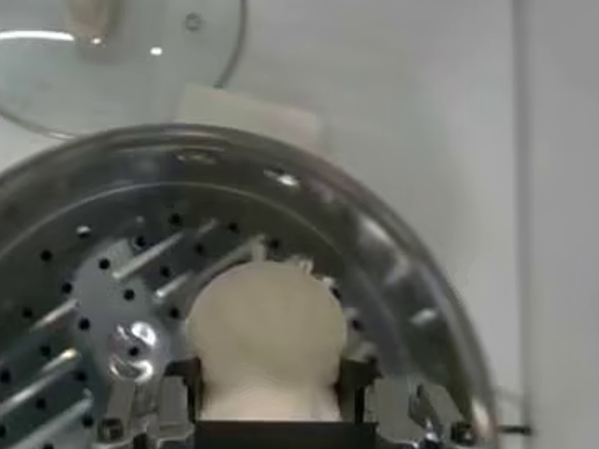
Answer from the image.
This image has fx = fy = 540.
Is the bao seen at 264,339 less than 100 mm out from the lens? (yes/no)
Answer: No.
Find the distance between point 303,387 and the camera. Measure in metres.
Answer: 0.222 m.
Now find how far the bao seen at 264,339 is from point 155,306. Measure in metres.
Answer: 0.099 m.
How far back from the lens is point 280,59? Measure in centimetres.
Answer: 53.7 cm.
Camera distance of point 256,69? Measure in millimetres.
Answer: 528 mm.
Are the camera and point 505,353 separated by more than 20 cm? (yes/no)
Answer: Yes.
